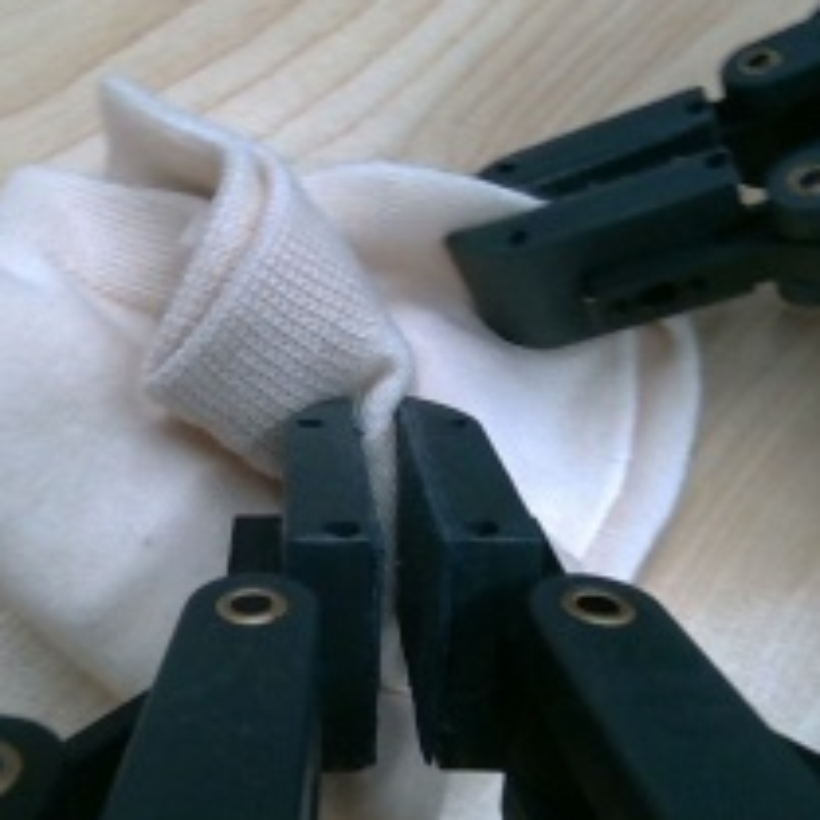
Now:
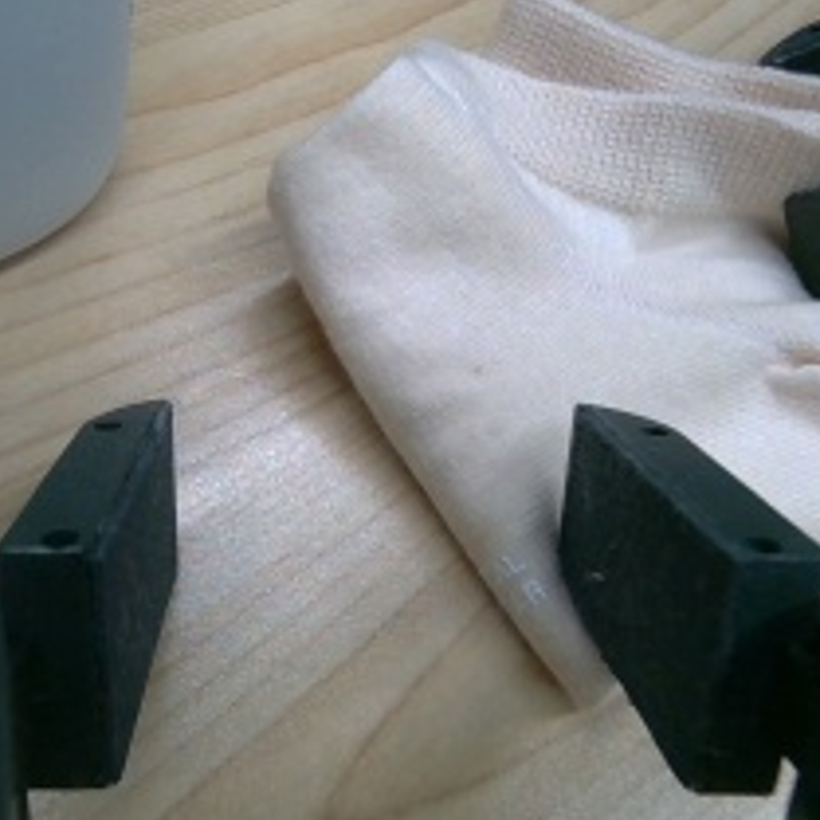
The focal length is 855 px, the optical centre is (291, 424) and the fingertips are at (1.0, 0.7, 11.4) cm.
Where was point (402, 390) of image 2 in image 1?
[49, 600]
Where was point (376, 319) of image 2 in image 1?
[5, 534]
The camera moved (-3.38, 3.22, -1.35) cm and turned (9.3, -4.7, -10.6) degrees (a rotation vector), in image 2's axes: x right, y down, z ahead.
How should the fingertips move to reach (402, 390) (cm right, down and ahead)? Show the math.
Same point in image 1: (49, 600)
Lens distortion: small
Without the rotation = (49, 600) rotated by (-9.3, 4.7, 10.6) degrees = (73, 701)
Parallax in x = 73 - 402 = -329 px
Pixels from centre = 73 - 291 = -218 px
Depth = (focal length × move right - pixels from centre × move ahead) / parallax = (855 × (-3.38) - (-218) × (-1.35)) / (-329) = (-2889.9 - 294.3) / (-329) = -3184.2 / (-329) = 9.7 cm
Right of the camera = (x - centre x) × depth / focal length = (402 - 291) × 9.7 / 855 = 1.3 cm
Down from the camera = (y - centre y) × depth / focal length = (390 - 424) × 9.7 / 855 = -0.4 cm
From the fingertips = (right, down, depth) - fingertips = (1.3, -0.4, 9.7) - (1.0, 0.7, 11.4) = (0.3, -1.1, -1.7) cm
Between the fingers? maybe
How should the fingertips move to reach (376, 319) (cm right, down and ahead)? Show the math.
Same point in image 1: (5, 534)
Lens distortion: small
Without the rotation = (5, 534) rotated by (-9.3, 4.7, 10.6) degrees = (46, 625)
Parallax in x = 46 - 376 = -330 px
Pixels from centre = 46 - 291 = -245 px
Depth = (focal length × move right - pixels from centre × move ahead) / parallax = (855 × (-3.38) - (-245) × (-1.35)) / (-330) = (-2889.9 - 330.75) / (-330) = -3220.65 / (-330) = 9.8 cm
Right of the camera = (x - centre x) × depth / focal length = (376 - 291) × 9.8 / 855 = 1.0 cm
Down from the camera = (y - centre y) × depth / focal length = (319 - 424) × 9.8 / 855 = -1.2 cm
From the fingertips = (right, down, depth) - fingertips = (1.0, -1.2, 9.8) - (1.0, 0.7, 11.4) = (0.0, -1.9, -1.6) cm
Between the fingers? no
